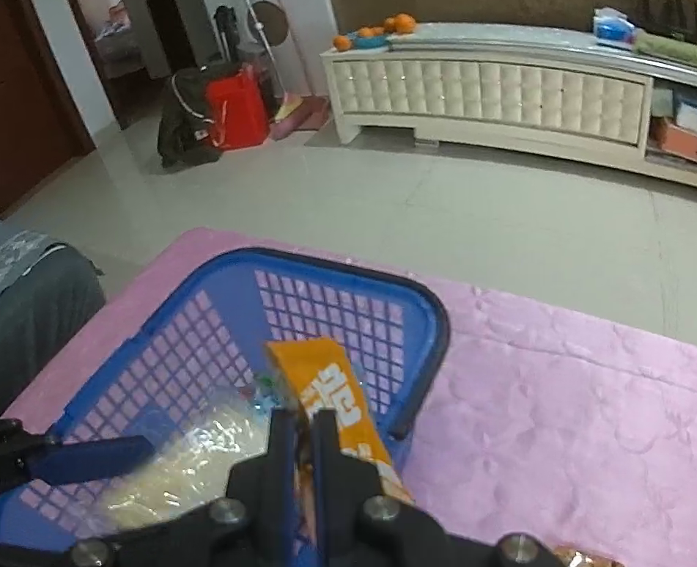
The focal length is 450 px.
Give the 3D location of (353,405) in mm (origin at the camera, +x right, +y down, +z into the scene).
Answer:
(2, 35, 128)

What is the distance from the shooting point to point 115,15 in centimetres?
371.3

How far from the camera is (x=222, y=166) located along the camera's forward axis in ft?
5.764

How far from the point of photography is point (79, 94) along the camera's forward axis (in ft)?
7.420

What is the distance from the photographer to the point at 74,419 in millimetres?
217

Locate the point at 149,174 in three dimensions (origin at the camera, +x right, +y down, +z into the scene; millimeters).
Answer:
(-906, -513, 1891)

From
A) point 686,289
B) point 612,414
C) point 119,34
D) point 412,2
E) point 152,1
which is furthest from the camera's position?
point 119,34

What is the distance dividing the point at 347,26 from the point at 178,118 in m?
0.812

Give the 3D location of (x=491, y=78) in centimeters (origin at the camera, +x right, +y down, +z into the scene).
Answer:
(45.8, -63.8, 125.5)

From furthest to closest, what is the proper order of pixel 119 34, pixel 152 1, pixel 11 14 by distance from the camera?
pixel 119 34
pixel 152 1
pixel 11 14

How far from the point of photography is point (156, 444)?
0.274 m

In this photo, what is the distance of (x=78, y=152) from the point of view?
7.966ft

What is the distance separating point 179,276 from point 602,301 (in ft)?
2.903

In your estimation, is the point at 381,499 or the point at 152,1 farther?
the point at 152,1

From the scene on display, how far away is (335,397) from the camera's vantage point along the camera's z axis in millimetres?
123

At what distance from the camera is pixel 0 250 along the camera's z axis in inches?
28.09

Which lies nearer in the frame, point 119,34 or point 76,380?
point 76,380

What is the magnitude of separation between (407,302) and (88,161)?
2.703m

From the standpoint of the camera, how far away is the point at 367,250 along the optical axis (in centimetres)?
117.9

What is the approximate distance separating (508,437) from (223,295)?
0.228 meters

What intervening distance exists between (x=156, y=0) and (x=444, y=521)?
3669mm

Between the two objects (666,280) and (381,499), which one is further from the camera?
(666,280)

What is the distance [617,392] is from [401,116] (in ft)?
4.521
